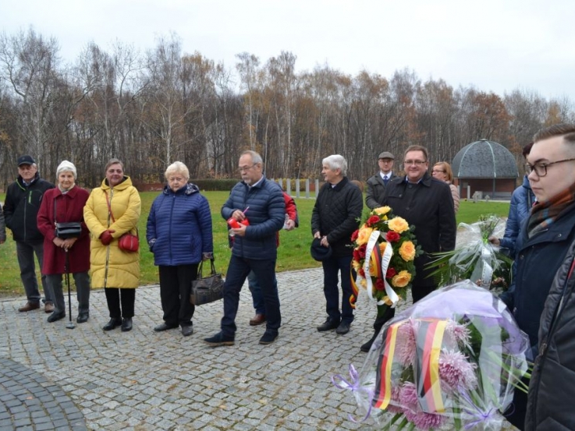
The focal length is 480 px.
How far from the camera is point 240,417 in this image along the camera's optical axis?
152 inches

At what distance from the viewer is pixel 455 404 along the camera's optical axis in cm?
185

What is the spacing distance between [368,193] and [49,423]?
18.0 ft

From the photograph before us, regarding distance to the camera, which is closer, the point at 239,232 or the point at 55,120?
the point at 239,232

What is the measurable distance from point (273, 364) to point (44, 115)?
131 feet

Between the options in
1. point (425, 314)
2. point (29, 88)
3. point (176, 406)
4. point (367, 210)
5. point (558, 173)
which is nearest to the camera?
point (425, 314)

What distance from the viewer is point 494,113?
215ft

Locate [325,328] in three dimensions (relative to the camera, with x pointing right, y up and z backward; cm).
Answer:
(48, -143, -604)

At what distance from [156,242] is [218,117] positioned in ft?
177

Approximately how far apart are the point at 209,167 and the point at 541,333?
5930 centimetres

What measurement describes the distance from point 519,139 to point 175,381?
236ft

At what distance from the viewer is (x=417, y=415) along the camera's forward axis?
6.28 ft

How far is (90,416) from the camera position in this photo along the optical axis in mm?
3955

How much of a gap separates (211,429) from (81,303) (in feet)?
12.1

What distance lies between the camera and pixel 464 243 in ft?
10.4

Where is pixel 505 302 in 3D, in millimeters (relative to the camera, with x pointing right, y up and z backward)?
(1134, -451, -2480)

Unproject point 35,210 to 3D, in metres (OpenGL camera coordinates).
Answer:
(-3.61, 0.08, -6.91)

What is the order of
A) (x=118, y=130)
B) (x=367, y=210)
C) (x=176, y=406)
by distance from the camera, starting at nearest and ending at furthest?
1. (x=176, y=406)
2. (x=367, y=210)
3. (x=118, y=130)

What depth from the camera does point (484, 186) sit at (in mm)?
38917

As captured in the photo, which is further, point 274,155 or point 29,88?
point 274,155

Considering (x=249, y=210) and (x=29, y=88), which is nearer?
(x=249, y=210)

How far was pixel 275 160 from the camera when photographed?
56.9 m

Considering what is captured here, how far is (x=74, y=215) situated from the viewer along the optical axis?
642 centimetres
